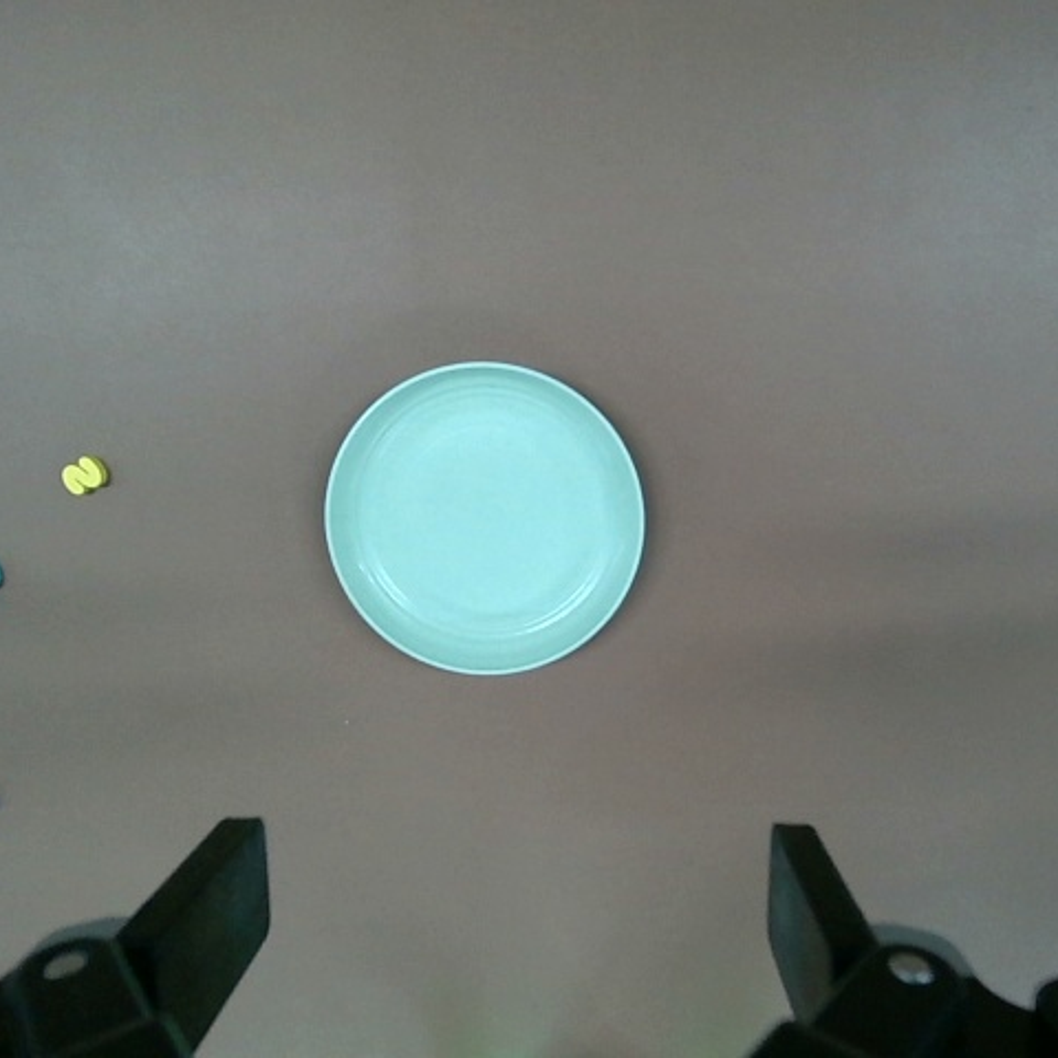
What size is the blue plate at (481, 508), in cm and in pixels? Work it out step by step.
True span ≈ 19.9 cm
Edge pixels: (325, 517), (642, 517)
Span in pixels = 642 - 325 = 317 px
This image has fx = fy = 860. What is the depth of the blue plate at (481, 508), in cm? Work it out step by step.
Distance from the camera = focal length × true span / span in pixels = 860 × 19.9 / 317 = 54.0 cm
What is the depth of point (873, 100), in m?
0.504
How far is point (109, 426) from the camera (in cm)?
54.3
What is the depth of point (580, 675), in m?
0.581
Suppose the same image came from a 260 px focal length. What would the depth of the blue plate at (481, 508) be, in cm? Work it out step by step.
Distance from the camera = focal length × true span / span in pixels = 260 × 19.9 / 317 = 16.3 cm
